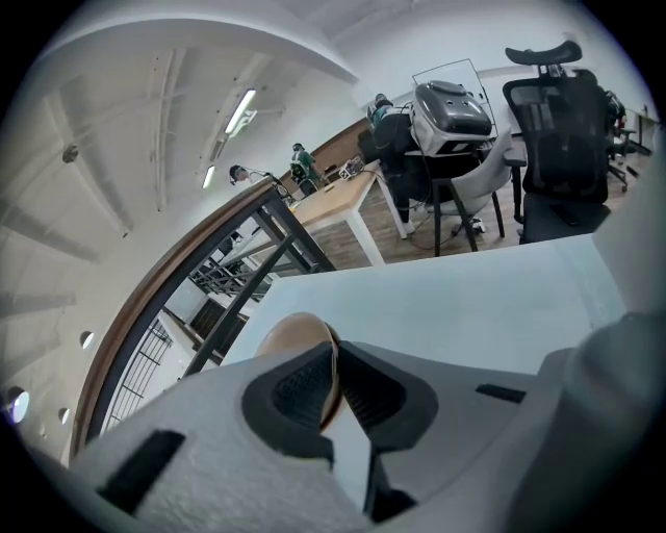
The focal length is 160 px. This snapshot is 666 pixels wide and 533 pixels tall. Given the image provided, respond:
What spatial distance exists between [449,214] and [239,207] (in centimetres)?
99.7

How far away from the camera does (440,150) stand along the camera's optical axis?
1.909 ft

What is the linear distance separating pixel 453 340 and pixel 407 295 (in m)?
0.073

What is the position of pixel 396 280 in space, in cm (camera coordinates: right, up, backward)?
(8.4, -1.9, -19.9)

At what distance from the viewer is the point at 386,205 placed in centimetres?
222.3

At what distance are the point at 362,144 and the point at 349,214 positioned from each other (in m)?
3.400

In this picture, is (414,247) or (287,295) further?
(414,247)

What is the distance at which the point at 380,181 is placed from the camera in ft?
3.788

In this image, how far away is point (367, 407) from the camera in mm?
72

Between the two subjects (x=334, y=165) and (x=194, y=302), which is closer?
(x=334, y=165)

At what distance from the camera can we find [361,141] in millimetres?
2896

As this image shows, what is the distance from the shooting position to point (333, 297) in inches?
9.52

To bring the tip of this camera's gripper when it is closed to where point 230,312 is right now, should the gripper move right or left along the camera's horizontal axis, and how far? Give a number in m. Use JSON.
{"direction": "left", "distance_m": 0.308}

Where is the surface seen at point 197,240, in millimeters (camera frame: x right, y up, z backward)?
(-356, 65, -334)

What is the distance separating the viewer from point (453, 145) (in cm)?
52.6

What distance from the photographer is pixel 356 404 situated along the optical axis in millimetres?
78

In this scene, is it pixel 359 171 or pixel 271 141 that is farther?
pixel 271 141

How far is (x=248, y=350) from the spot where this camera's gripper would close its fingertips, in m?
0.241

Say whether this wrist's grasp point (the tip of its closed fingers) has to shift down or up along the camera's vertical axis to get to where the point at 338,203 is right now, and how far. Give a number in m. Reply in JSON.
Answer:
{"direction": "up", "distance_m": 0.335}

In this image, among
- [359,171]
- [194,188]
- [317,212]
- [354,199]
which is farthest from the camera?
[194,188]

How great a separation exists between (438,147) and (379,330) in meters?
0.878

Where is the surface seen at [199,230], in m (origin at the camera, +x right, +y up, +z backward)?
(-0.362, 0.095, -0.345)

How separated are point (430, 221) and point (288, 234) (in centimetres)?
146.4

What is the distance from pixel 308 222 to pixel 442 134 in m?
0.748

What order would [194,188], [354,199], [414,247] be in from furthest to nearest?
[194,188], [414,247], [354,199]

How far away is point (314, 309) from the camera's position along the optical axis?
0.798 feet

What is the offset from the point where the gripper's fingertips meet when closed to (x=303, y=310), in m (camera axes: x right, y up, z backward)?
(-0.058, -0.022, -0.146)
